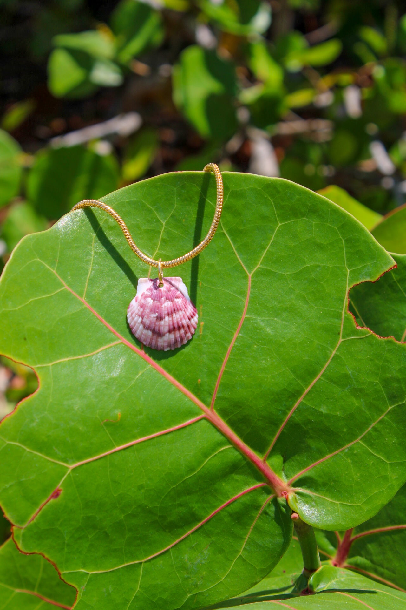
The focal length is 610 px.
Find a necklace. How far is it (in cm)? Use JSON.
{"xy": [164, 294], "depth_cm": 19.7}
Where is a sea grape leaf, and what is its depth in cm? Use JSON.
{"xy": [206, 91], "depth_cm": 39.2}
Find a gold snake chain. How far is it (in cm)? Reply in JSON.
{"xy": [180, 258], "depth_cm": 19.6}
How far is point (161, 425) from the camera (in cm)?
19.3
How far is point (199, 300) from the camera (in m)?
0.20
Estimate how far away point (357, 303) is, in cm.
21.9
